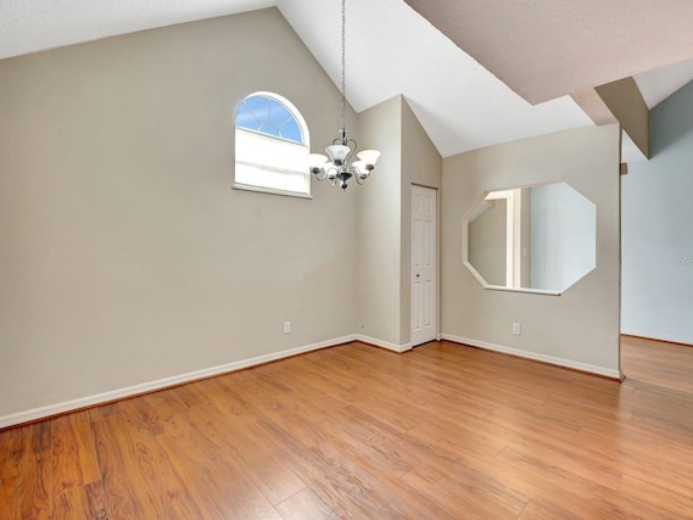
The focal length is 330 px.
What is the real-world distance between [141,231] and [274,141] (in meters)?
1.81

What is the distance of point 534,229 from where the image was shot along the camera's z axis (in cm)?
619

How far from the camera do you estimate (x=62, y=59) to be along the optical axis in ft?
8.37

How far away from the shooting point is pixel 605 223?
11.1 ft

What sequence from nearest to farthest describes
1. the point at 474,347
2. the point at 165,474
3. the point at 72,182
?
the point at 165,474, the point at 72,182, the point at 474,347

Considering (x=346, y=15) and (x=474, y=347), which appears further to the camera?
(x=474, y=347)

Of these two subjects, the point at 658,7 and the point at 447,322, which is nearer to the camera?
the point at 658,7

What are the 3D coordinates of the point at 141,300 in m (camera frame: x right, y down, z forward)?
(-1.83, 0.36, 2.94)

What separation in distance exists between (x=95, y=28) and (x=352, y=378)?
3.62 meters

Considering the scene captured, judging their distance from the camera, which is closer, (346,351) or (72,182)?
(72,182)

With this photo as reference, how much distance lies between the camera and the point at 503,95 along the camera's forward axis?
348 centimetres

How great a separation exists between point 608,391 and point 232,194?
4091 mm

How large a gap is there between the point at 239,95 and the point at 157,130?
98 centimetres

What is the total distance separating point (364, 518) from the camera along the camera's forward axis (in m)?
1.58

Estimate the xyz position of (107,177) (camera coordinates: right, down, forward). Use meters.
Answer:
(-2.00, -0.69, 2.76)

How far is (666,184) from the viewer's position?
464 centimetres

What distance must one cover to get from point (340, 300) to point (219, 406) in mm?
2106

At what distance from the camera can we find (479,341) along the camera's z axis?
14.3 feet

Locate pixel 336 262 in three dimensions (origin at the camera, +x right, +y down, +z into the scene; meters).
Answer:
(-0.13, 0.03, 4.42)

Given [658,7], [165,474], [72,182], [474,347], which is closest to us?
[658,7]

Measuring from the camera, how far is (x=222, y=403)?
2773 millimetres

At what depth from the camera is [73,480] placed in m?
1.85

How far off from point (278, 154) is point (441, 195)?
2330 mm
